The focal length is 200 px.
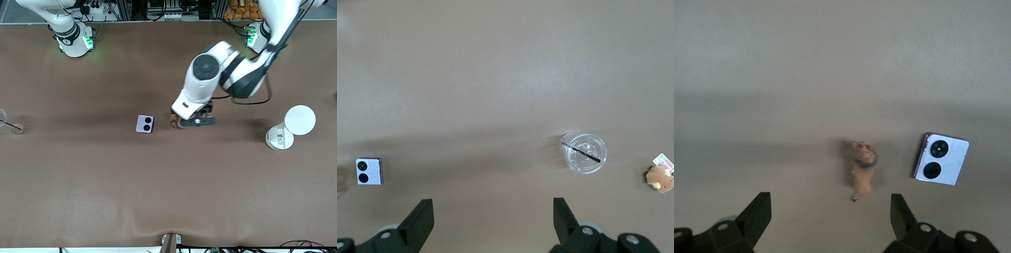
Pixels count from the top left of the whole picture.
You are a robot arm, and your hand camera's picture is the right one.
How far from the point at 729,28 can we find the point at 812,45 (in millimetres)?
123

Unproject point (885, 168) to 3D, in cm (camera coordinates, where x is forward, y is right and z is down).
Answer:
(36.2, 7.2, 7.1)

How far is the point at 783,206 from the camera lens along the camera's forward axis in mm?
369

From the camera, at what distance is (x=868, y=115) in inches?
13.30

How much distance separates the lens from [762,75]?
315 millimetres

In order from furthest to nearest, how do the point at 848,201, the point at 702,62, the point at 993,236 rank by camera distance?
1. the point at 993,236
2. the point at 848,201
3. the point at 702,62

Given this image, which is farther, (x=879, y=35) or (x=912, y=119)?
(x=912, y=119)

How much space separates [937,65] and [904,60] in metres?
0.06

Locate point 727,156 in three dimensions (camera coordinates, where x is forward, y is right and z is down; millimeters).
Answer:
(342, -198, 46)

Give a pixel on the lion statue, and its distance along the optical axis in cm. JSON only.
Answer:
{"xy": [863, 168], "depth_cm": 29.5}

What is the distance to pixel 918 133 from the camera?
34.9cm

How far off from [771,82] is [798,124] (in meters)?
0.08

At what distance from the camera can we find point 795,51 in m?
0.31

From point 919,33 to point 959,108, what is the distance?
141 millimetres

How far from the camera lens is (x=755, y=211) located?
0.407ft

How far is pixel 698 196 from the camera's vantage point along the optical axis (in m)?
0.36

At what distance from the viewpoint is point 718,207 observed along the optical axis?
1.193 ft

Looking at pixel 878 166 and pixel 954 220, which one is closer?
pixel 878 166
